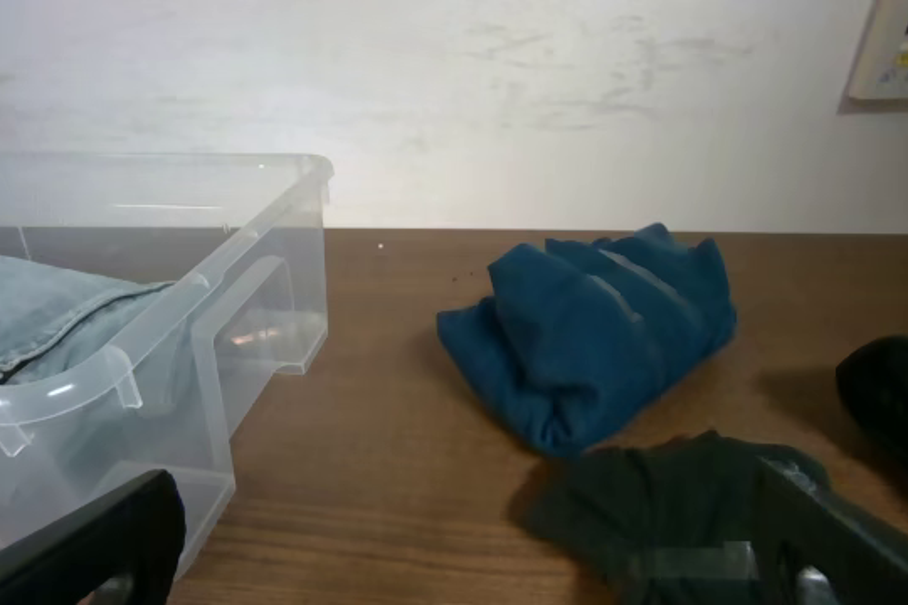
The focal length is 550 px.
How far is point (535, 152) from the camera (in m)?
0.571
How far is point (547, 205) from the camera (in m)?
0.601
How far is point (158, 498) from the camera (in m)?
0.086
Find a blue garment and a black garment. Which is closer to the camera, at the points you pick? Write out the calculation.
Blue garment: pixel (607, 311), depth ≈ 30.5 cm
Black garment: pixel (638, 501), depth ≈ 25.6 cm
Compare the depths: 25.6 < 30.5
Closer: black garment
